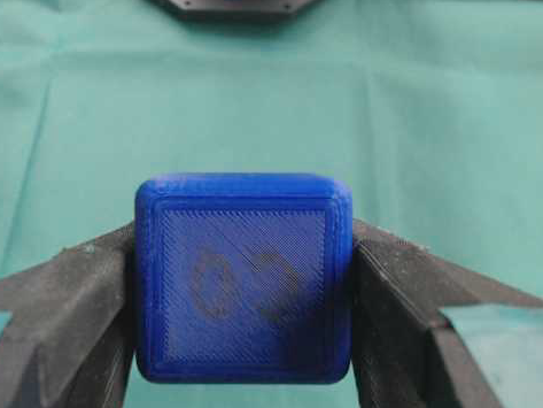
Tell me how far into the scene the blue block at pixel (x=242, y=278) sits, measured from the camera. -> 149 millimetres
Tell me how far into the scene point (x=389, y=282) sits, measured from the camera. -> 120 millimetres
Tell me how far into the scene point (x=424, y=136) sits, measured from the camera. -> 538 millimetres
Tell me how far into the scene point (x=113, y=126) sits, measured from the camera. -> 518 millimetres
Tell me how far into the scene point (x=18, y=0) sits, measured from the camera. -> 583 millimetres
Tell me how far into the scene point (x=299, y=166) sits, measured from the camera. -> 512 millimetres
